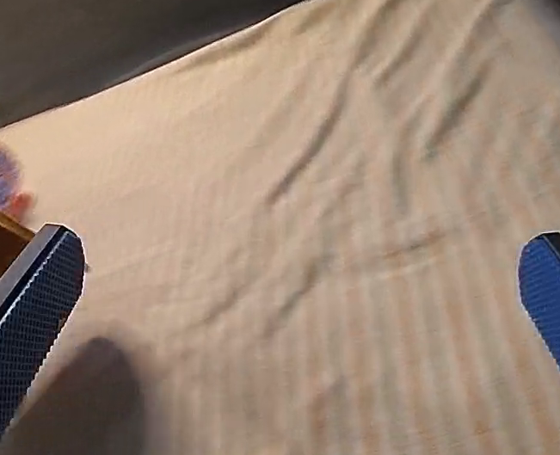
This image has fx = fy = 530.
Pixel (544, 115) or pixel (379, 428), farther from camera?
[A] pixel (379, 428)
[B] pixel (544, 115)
[B]
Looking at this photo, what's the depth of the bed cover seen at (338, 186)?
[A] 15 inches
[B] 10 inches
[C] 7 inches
[B]
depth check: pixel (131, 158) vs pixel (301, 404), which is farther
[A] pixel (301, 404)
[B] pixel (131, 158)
[B]
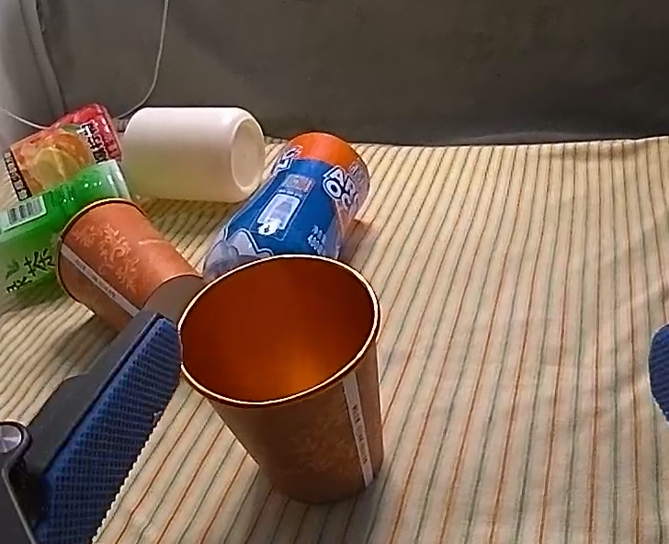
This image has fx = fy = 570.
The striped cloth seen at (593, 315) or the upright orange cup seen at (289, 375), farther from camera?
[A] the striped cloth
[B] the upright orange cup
[A]
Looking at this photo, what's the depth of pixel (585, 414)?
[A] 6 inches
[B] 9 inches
[B]
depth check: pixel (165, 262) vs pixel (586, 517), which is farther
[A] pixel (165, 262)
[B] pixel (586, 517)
[A]
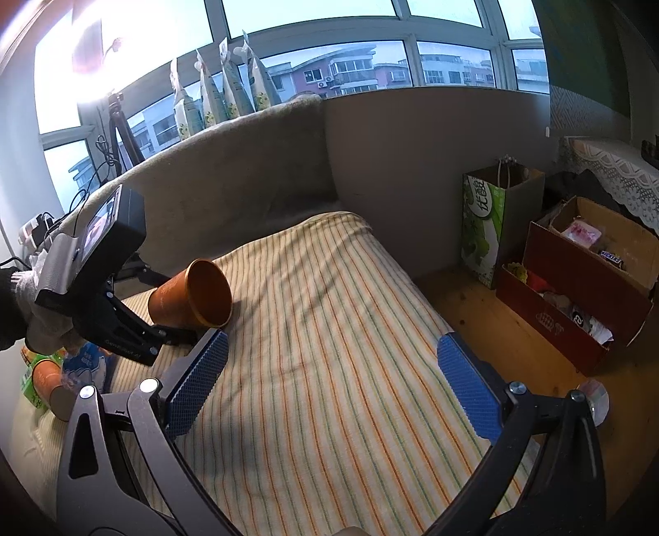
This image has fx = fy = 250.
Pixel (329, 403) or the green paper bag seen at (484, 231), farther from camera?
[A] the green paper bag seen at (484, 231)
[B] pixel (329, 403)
[A]
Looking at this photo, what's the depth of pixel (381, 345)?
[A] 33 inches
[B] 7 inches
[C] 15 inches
[B]
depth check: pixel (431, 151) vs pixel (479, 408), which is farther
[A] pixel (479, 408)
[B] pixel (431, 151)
[B]
